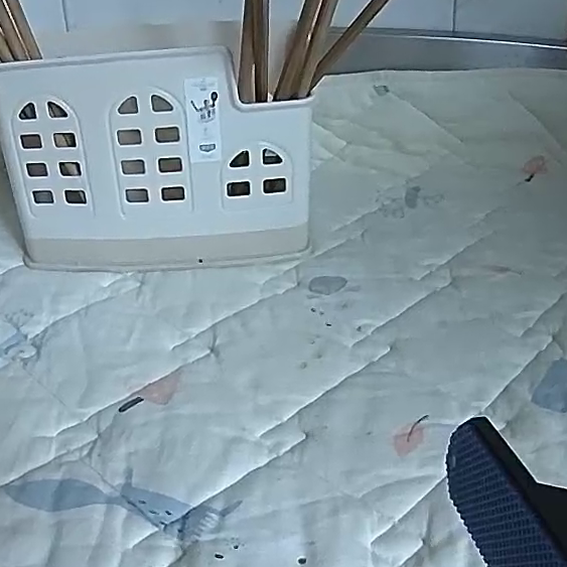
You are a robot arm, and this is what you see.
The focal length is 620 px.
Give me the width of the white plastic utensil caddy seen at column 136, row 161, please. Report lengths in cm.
18.7 centimeters
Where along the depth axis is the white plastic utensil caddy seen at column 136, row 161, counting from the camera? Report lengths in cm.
36.4 centimeters
